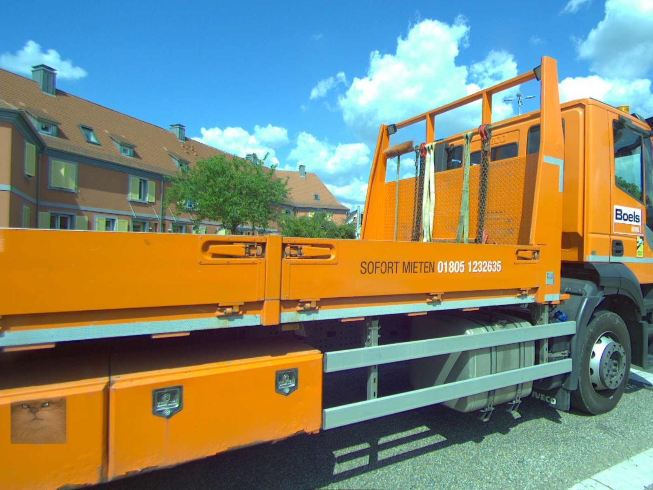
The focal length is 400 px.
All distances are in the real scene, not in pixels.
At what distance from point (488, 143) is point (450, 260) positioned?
1950 millimetres

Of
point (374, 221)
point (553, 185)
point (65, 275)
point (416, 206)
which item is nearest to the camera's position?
point (65, 275)

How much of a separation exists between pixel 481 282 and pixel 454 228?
143 cm

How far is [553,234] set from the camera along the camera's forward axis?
373cm

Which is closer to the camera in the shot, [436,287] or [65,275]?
[65,275]

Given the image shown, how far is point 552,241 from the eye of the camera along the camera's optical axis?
3777mm

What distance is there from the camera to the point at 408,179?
15.5 ft

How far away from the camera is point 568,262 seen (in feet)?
12.5

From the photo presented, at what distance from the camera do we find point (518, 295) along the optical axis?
9.58 ft

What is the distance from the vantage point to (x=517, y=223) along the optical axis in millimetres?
3436

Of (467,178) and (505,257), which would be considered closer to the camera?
(505,257)

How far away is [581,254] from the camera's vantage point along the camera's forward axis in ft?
11.7

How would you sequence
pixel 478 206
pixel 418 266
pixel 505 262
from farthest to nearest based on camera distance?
1. pixel 478 206
2. pixel 505 262
3. pixel 418 266

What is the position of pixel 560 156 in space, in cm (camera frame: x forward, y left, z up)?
(314, -189, 69)

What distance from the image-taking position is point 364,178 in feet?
16.5

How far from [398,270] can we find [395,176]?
274 cm

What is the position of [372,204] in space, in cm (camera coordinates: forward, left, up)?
(525, -61, 51)

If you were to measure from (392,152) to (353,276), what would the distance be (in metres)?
3.22

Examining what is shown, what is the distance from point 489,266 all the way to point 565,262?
1.70 m

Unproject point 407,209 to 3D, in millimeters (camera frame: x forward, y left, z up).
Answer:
(4785, -977, 413)

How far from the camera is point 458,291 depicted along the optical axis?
2598 mm

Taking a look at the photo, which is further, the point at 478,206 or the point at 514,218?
the point at 478,206

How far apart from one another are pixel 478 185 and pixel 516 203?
0.45 meters
